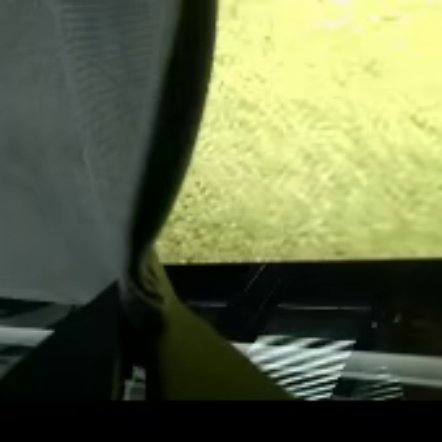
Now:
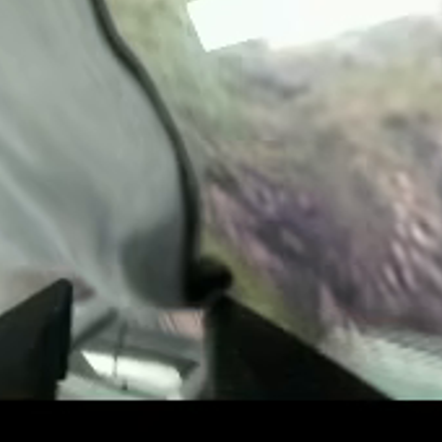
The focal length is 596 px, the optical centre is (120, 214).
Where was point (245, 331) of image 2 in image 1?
on the gripper
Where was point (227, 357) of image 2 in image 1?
on the gripper
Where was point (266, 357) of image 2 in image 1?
on the gripper
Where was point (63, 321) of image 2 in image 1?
on the gripper
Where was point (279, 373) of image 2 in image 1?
on the gripper
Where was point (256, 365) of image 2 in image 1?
on the gripper
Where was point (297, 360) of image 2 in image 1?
on the gripper
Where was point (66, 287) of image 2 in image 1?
on the gripper
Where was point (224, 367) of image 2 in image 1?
on the gripper
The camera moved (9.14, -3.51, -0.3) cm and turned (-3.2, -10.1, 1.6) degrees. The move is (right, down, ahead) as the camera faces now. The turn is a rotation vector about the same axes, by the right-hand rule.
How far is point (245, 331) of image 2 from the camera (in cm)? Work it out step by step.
Match in image 1: it moves with the camera, so can't triangulate
Depth ≈ 12.9 cm
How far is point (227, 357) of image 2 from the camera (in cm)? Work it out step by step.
Match in image 1: it moves with the camera, so can't triangulate
Depth ≈ 13.5 cm
